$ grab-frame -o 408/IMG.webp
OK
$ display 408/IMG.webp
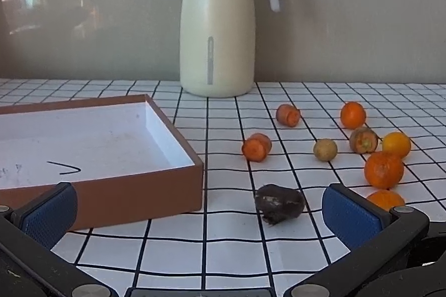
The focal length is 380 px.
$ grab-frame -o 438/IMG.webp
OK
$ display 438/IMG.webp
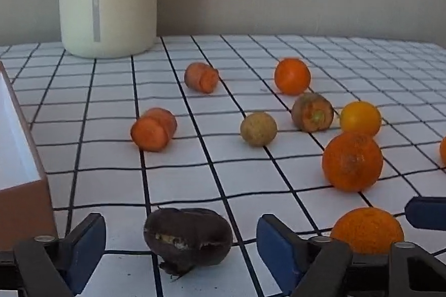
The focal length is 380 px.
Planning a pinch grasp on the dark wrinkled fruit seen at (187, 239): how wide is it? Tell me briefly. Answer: 1.6 in wide.
